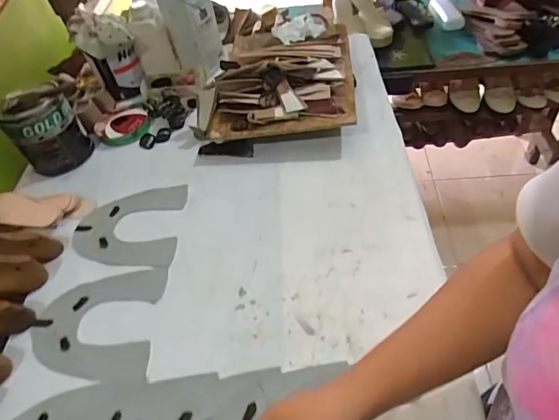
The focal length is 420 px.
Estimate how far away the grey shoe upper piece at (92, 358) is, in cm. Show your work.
Edges: (31, 341), (149, 342)
Physical size ≈ 15.4 cm
Apparent size = √((149 - 31)² + (342 - 341)²) = 118 px
Distance from the camera = focal length · physical size / apparent size = 420 · 15.4 / 118 = 54.8 cm
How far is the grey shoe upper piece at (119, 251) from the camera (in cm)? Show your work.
Edges: (71, 239), (176, 239)
Physical size ≈ 16.3 cm
Apparent size = 176 - 71 = 105 px
Distance from the camera = focal length · physical size / apparent size = 420 · 16.3 / 105 = 65.2 cm
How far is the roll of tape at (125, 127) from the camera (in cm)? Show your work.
Edges: (96, 135), (148, 117)
Physical size ≈ 10.8 cm
Apparent size = √((148 - 96)² + (135 - 117)²) = 55 px
Distance from the camera = focal length · physical size / apparent size = 420 · 10.8 / 55 = 82.5 cm
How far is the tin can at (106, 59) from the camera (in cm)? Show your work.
Edges: (79, 8), (140, 95)
Physical size ≈ 21.5 cm
Apparent size = √((140 - 79)² + (95 - 8)²) = 106 px
Distance from the camera = focal length · physical size / apparent size = 420 · 21.5 / 106 = 85.2 cm
